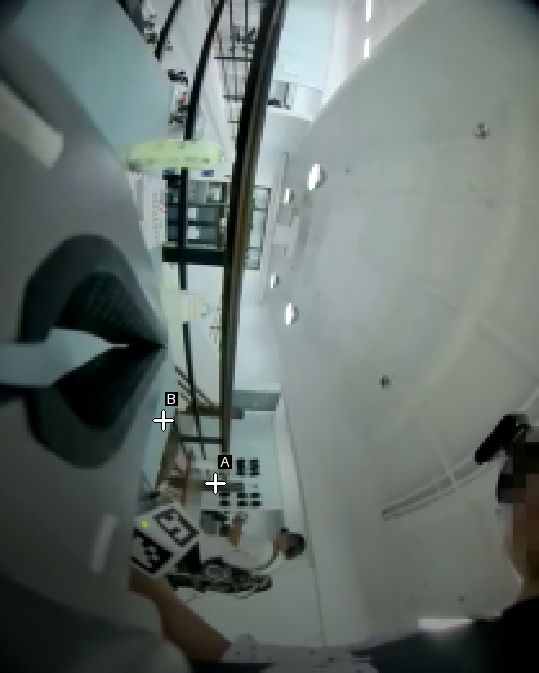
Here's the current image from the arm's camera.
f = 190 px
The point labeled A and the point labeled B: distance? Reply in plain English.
Roughly 7.9ft in a straight line.
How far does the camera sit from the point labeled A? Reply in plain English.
Close to 7.5ft.
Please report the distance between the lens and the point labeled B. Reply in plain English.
That's 2.2ft.
